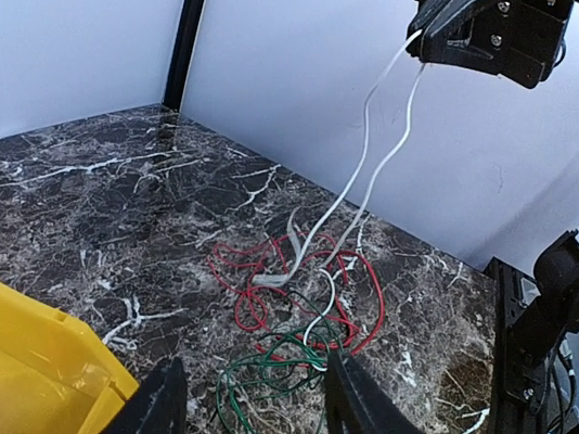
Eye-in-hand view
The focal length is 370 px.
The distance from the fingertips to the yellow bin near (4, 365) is 23 centimetres.
